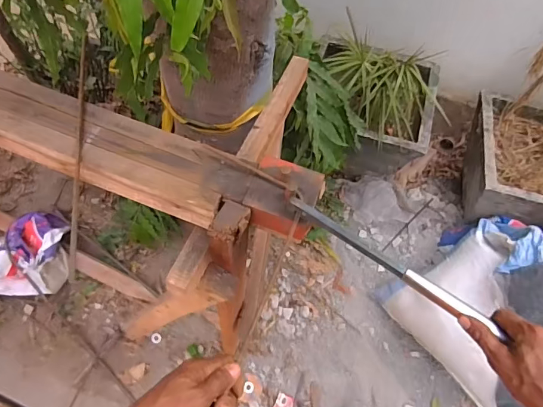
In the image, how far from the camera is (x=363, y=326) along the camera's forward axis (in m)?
1.464

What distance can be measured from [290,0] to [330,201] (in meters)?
1.218

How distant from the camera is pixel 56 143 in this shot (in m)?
0.647

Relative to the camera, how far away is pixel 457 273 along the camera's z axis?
1.307 metres

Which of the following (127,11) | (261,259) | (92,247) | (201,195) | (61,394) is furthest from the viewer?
(92,247)

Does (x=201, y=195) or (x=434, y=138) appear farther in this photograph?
(x=434, y=138)

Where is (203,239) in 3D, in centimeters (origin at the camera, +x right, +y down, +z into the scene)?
(-10.3, 5.4, 65.2)

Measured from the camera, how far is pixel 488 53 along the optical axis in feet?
5.497

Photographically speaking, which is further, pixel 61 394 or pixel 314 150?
pixel 61 394

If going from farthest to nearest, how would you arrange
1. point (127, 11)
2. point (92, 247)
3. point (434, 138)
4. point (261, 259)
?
point (434, 138) → point (92, 247) → point (261, 259) → point (127, 11)

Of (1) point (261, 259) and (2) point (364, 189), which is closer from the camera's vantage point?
(1) point (261, 259)

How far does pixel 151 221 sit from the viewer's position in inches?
54.03

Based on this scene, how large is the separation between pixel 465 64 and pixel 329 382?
4.271 feet

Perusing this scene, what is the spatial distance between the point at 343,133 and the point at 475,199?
0.586 meters

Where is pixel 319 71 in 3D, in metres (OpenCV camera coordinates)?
(0.117, -0.327, 1.070)

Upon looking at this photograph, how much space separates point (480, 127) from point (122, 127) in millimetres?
1245

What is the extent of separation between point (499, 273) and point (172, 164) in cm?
90.8

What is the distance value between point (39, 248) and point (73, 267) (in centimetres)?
12.8

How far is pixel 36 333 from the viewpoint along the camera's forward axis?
4.519 ft

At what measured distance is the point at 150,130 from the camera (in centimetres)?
68.9

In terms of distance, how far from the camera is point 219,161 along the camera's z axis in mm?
659

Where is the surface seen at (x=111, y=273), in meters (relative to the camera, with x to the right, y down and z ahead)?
(-0.546, 0.240, 1.461)

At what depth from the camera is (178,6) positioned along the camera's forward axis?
371 millimetres
